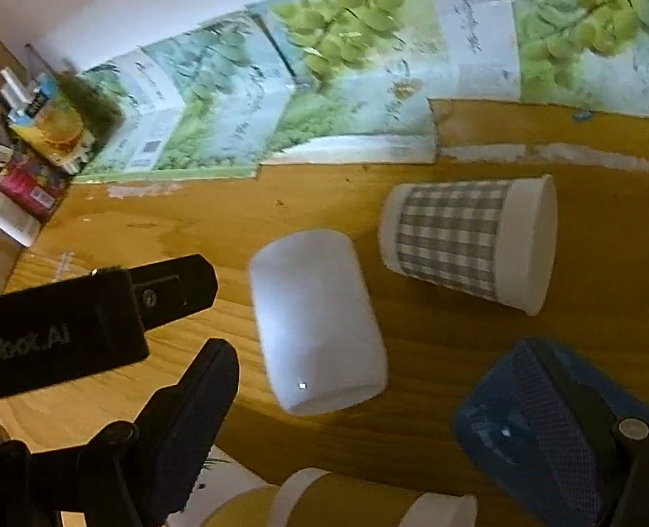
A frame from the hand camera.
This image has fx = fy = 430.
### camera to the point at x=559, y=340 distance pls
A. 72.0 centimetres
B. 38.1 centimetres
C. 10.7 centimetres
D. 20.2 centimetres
D

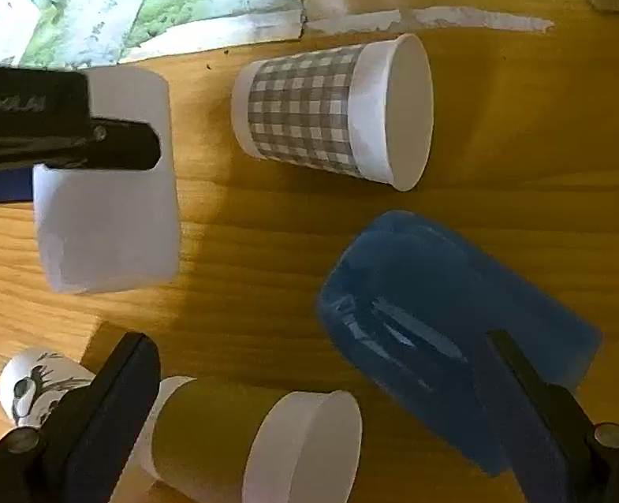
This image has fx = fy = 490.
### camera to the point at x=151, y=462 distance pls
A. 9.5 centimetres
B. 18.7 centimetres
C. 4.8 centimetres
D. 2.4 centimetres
B

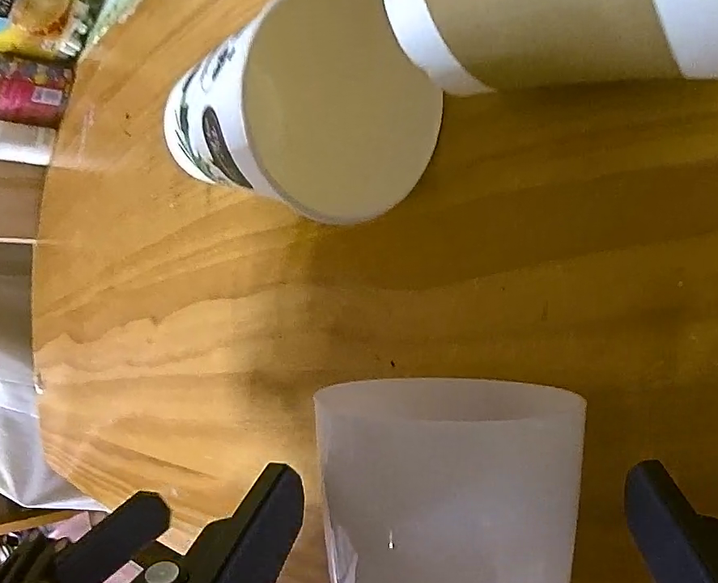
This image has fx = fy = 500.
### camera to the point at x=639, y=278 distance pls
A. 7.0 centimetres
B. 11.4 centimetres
B

